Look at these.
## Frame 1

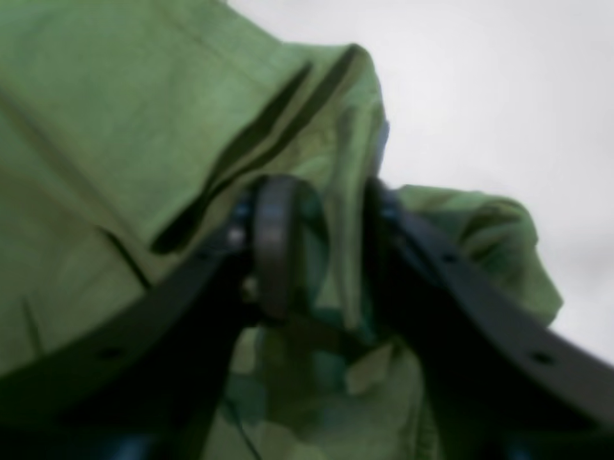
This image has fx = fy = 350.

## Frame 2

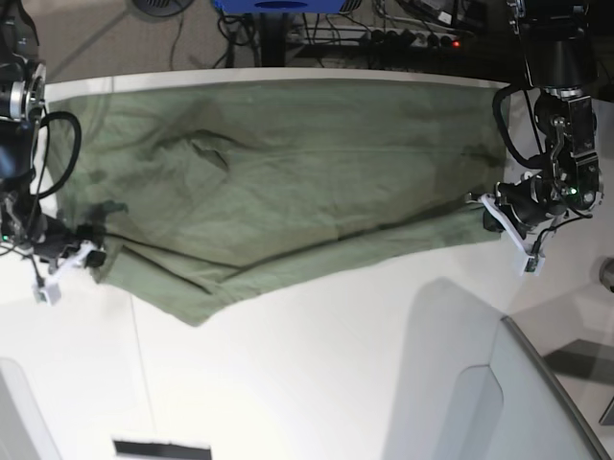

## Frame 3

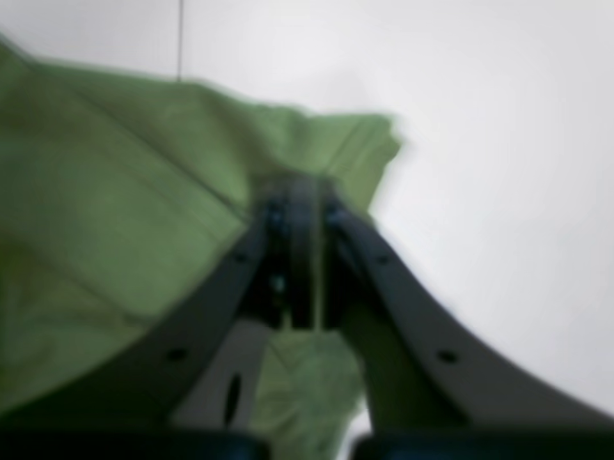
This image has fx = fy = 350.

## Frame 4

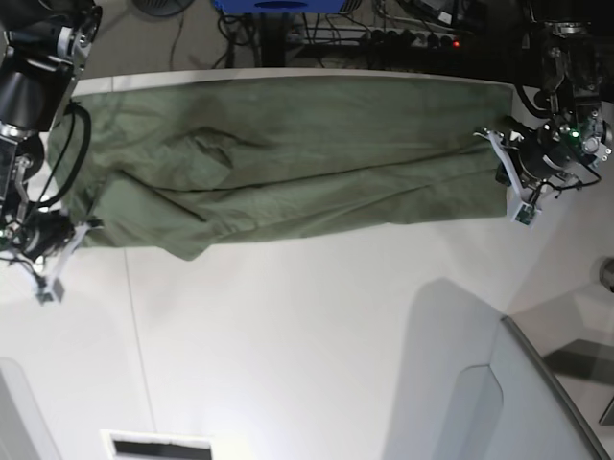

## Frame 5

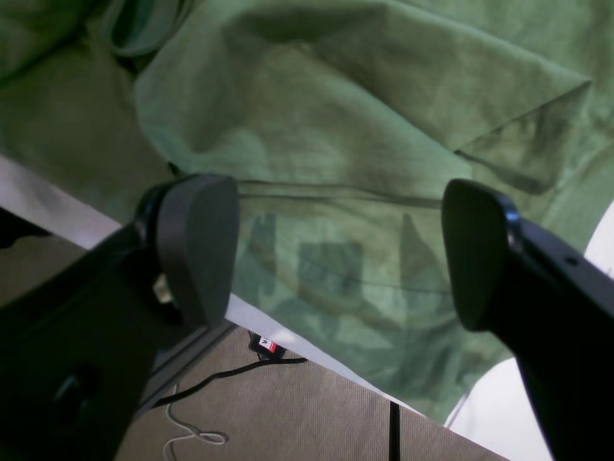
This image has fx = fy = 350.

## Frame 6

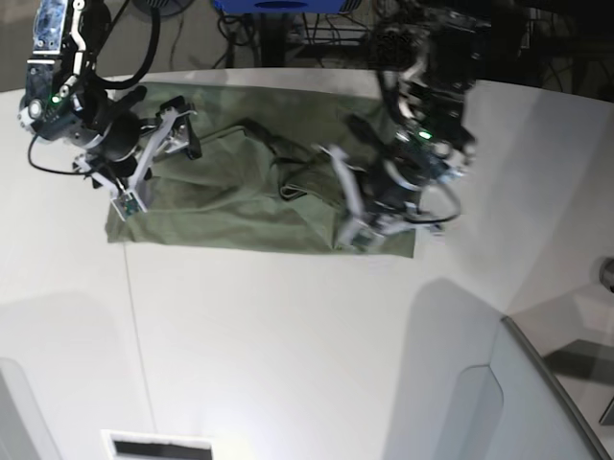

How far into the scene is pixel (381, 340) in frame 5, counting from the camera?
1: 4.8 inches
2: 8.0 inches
2
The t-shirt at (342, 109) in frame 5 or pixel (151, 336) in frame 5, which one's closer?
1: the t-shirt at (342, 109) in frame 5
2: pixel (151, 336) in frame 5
2
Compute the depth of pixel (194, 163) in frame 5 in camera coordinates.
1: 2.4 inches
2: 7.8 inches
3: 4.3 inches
2
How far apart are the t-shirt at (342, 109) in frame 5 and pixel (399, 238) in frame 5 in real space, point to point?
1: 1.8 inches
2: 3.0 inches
2
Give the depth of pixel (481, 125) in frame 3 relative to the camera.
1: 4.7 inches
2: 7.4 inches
2
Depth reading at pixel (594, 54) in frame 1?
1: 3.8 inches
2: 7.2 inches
1
